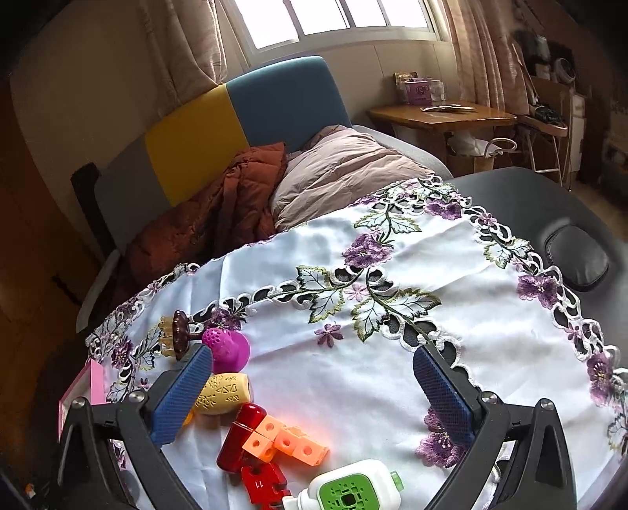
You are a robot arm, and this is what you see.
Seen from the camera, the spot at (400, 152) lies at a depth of 20.6 inches.
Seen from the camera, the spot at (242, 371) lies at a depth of 9.4 inches.
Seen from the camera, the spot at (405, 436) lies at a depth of 5.9 inches.
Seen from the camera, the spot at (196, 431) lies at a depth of 7.6 inches.
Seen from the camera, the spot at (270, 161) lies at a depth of 24.0 inches.
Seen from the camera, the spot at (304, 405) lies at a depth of 7.8 inches.
